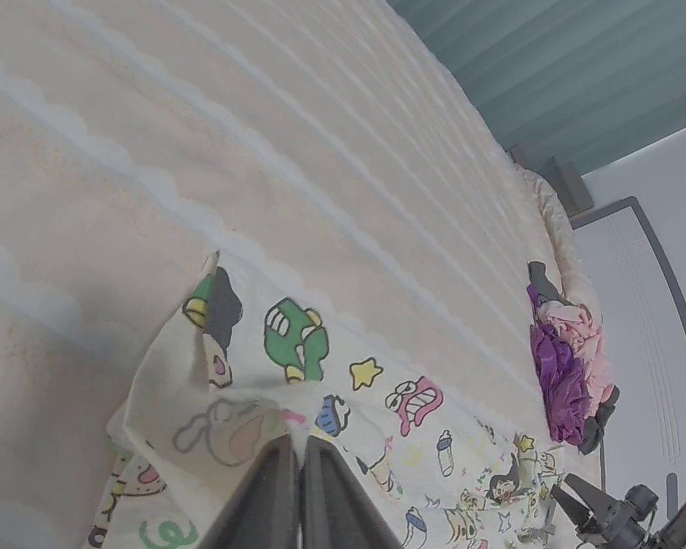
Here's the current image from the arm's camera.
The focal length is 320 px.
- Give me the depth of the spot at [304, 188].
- 0.22 m
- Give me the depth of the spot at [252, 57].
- 0.24 m
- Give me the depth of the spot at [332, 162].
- 0.26 m
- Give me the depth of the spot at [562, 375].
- 0.52 m
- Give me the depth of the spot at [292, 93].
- 0.26 m
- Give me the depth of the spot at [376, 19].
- 0.60 m
